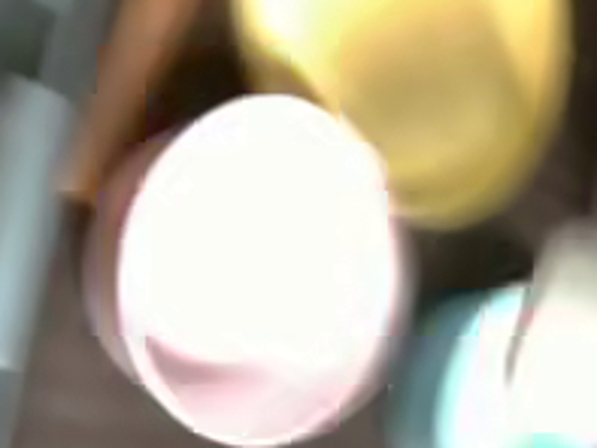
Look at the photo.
Pick the nearer of the spot at pixel [553, 155] and the spot at pixel [310, 92].
The spot at pixel [310, 92].
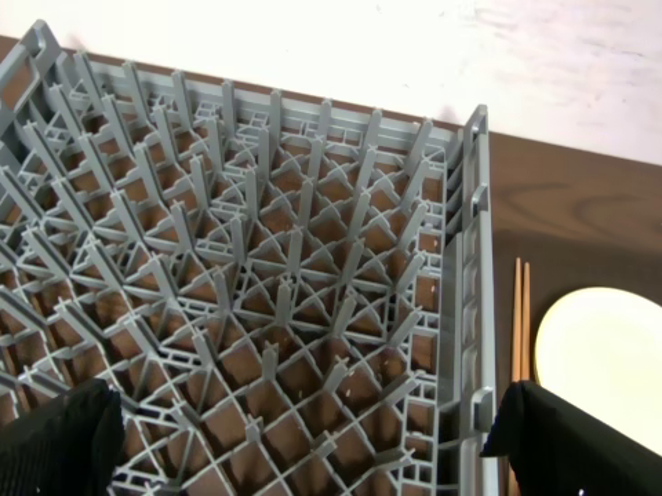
Pick the nearer of the spot at pixel [350, 288] and the spot at pixel [402, 102].
The spot at pixel [350, 288].
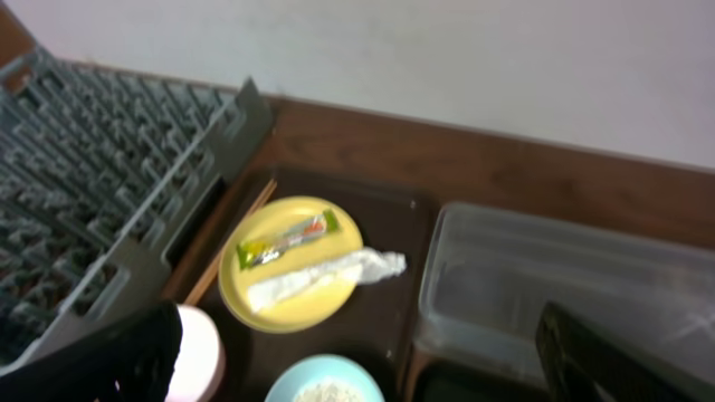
Pick the nearer of the spot at pixel [556, 235] and the spot at pixel [217, 217].
The spot at pixel [556, 235].
